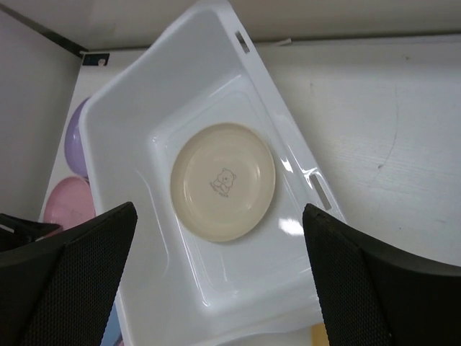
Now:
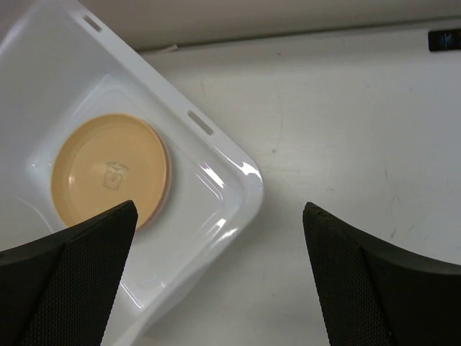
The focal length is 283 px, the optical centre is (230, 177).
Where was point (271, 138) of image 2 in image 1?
[380, 151]
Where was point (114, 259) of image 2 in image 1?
on the gripper
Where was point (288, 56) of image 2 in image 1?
[419, 61]
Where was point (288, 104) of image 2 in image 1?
[408, 117]
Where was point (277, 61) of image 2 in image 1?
[404, 66]
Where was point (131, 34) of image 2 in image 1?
[249, 26]
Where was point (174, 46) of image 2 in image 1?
[288, 40]
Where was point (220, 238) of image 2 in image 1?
hidden
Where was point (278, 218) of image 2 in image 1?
hidden
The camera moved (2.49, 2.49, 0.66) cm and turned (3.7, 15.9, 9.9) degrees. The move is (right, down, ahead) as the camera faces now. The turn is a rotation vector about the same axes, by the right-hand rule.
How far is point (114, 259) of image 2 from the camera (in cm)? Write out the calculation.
Match in image 1: it moves with the camera, so can't triangulate
Depth ~ 12.2 cm
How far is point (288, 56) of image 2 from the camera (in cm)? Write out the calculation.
Match in image 1: (419, 61)
Lens distortion: small
With the camera's turn undone = (419, 61) rotated by (-3.7, -15.9, -9.9) degrees = (301, 74)
Shift in y = 74 - 56 = 18 px
Pixels from centre = 74 - 177 = -103 px
Depth = (focal length * move down - pixels from centre * move ahead) / shift = (283 * 2.49 - (-103) * 0.66) / 18 = (704.67 - (-67.98)) / 18 = 772.65 / 18 = 42.9 cm
